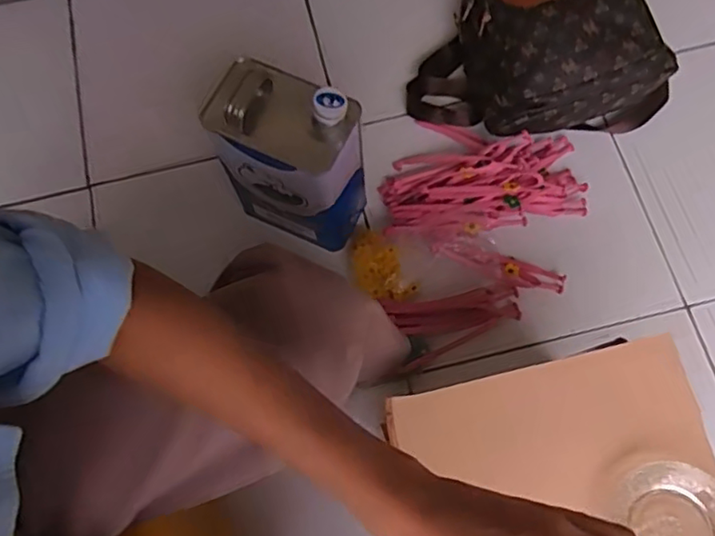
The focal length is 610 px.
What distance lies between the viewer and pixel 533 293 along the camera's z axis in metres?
0.84

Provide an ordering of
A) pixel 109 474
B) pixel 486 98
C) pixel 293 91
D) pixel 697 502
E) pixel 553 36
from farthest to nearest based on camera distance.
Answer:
1. pixel 486 98
2. pixel 553 36
3. pixel 293 91
4. pixel 697 502
5. pixel 109 474

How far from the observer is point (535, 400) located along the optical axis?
0.57 m

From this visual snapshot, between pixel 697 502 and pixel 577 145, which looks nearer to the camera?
pixel 697 502

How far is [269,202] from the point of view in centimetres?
79.5

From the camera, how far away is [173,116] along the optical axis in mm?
1176

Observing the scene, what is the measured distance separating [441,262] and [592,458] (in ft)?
1.11

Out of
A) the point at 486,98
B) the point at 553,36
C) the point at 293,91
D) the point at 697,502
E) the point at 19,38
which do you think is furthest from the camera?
the point at 19,38

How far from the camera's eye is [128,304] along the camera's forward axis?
31.7 centimetres

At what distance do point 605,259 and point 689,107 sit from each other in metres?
0.28

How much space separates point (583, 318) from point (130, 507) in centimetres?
61.6

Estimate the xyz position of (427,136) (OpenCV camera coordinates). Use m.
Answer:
(0.103, -0.194, 0.905)

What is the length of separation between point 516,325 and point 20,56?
37.45 inches

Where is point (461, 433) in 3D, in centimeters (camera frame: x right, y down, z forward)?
(9.5, 15.1, 56.1)

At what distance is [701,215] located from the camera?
0.87m

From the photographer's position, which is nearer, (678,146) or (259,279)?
(259,279)

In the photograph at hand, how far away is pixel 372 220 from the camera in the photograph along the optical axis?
0.88 meters

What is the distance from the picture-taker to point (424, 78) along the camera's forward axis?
0.94 m

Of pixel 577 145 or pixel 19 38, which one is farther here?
pixel 19 38

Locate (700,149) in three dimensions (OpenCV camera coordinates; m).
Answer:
(0.501, -0.173, 0.896)

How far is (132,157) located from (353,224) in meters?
0.56

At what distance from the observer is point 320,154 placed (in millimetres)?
747

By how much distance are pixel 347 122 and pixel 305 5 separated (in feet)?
1.78
